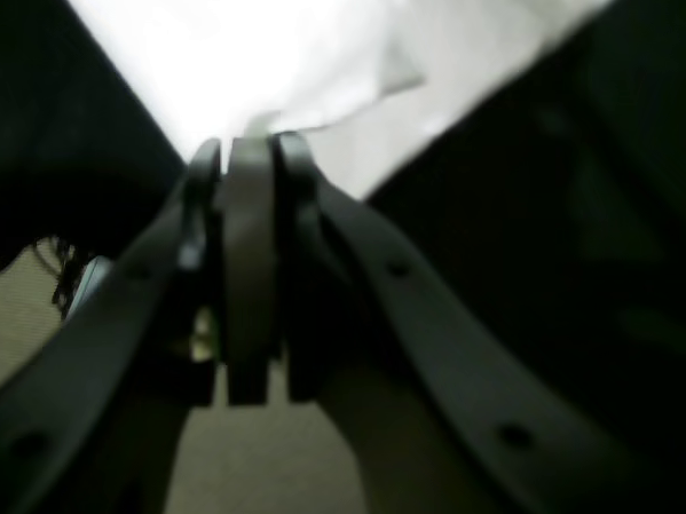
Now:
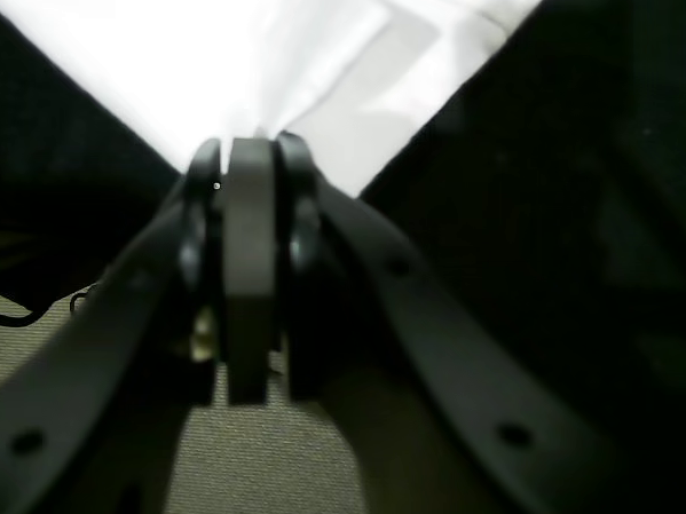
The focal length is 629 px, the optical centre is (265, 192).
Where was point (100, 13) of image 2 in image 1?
out of view
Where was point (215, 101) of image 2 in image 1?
[240, 93]
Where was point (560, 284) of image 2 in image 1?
[597, 323]
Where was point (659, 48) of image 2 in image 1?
out of view
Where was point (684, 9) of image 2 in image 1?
out of view
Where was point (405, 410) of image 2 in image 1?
on the gripper
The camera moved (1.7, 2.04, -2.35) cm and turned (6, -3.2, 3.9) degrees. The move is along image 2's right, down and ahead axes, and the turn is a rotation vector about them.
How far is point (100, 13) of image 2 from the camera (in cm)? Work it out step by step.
In image 1: out of view, so can't triangulate
Depth by eye ≈ 21.2 cm
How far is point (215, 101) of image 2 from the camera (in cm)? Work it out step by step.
In image 1: (240, 93)
Lens distortion: small
Without the rotation = (240, 93) rotated by (-6, 3.2, -3.9) degrees = (271, 160)
Shift in y = 160 − 101 = 59 px
Pixels from centre = 160 − 192 = -32 px
Depth = (focal length × move down − pixels from centre × move ahead) ÷ shift = (629 × 2.04 − (-32) × (-2.35)) ÷ 59 = (1283.16 − 75.2) ÷ 59 = 1207.96 ÷ 59 = 20.5 cm
